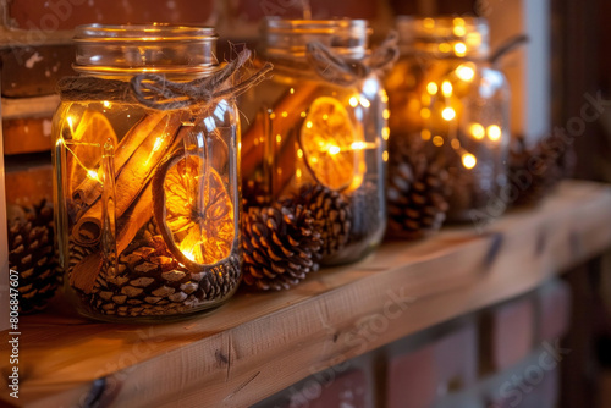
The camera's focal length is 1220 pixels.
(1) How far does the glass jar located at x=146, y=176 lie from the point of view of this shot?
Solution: Looks like 0.547 m.
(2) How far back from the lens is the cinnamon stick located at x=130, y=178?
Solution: The depth is 0.547 m.
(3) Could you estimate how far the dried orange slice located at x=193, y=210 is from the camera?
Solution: 0.558 m.
